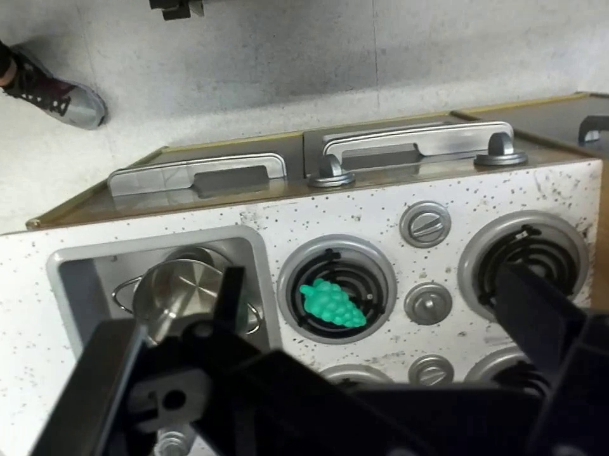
<question>How far away does point (533, 342) sit from the point where this was shot in millimeters? Tell me briefly.</question>
<answer>135 mm, roughly.</answer>
<question>Find the grapes and give the pixel. Not visible? Then just say "N/A".</question>
<answer>(331, 304)</answer>
<question>Camera-to-pot range in millimeters? Tell me briefly. Not visible? Then just say "N/A".</question>
<answer>Its depth is about 555 mm.</answer>
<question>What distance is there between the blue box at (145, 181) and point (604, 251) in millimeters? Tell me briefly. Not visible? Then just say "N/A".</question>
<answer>N/A</answer>
